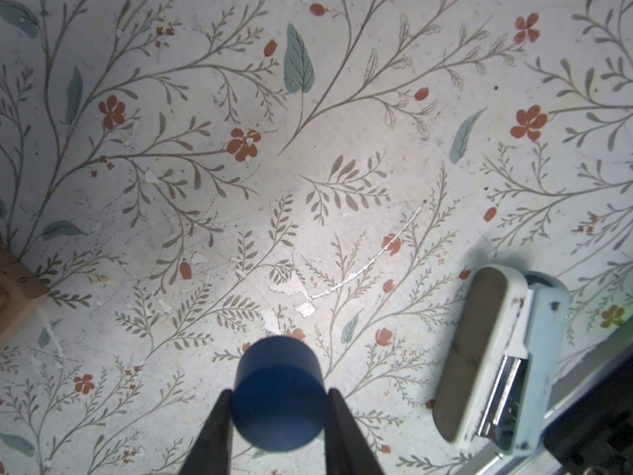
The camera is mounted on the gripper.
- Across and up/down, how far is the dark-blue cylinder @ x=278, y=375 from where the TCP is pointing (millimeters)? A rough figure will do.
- 1 millimetre right and 14 millimetres up, then it's aligned.
